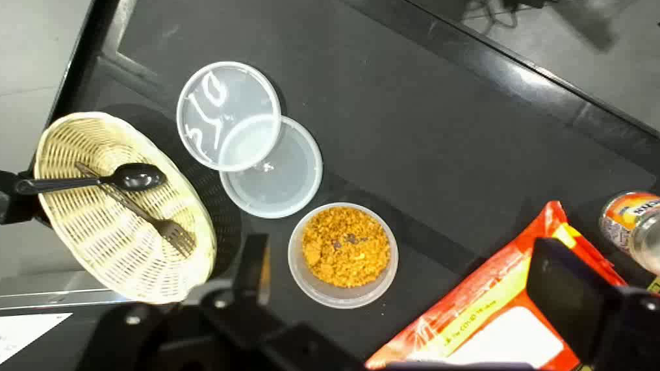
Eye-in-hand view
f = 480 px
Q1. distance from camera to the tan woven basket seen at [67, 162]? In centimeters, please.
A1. Roughly 54.2 centimeters from the viewpoint.

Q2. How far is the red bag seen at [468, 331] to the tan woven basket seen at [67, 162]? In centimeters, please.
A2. My estimate is 48.3 centimeters.

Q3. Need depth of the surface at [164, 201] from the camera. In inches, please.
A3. Maybe 22.1 inches.

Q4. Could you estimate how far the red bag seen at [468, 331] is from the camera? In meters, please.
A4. About 0.495 meters from the camera.

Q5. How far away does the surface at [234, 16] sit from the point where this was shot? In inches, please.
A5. I'd say 20.1 inches.

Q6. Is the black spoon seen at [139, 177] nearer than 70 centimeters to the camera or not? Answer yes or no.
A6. yes

